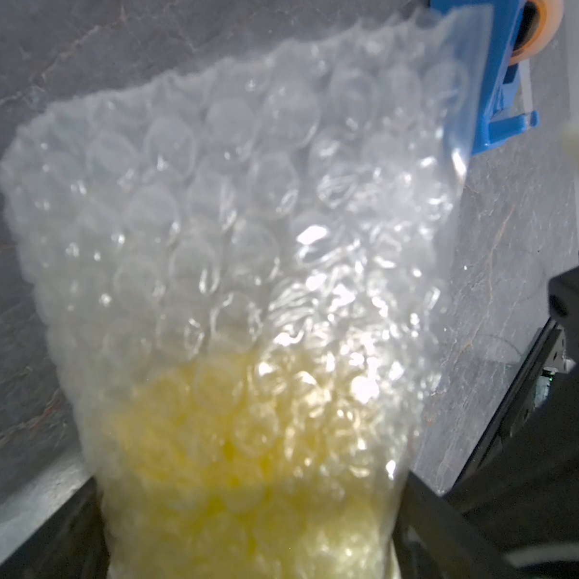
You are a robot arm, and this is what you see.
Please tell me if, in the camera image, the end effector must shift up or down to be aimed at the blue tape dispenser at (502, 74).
Up.
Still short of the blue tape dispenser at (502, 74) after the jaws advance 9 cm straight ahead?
Yep.
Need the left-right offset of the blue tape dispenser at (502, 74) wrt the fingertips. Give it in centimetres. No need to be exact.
17 cm right.
